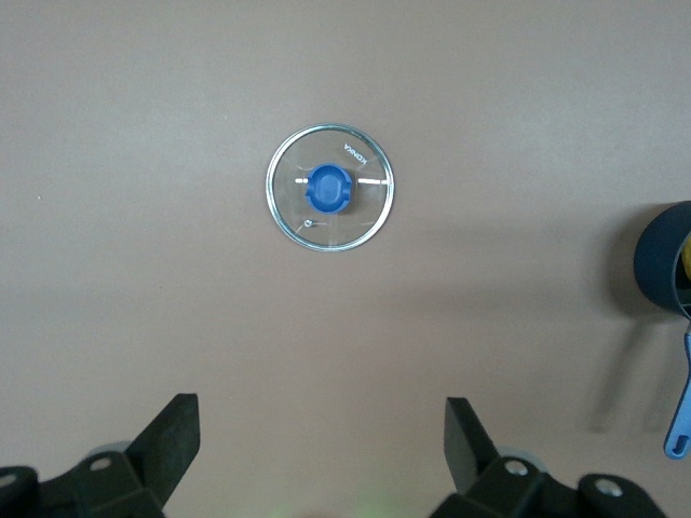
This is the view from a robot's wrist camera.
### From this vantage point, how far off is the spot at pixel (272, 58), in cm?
about 54.1 centimeters

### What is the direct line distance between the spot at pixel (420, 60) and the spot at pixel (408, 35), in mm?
about 35 millimeters

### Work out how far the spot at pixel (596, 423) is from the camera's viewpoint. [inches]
about 24.9 inches

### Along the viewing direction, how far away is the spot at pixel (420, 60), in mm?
about 540 millimeters

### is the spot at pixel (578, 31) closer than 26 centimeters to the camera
no

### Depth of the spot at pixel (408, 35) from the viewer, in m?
about 0.534 meters

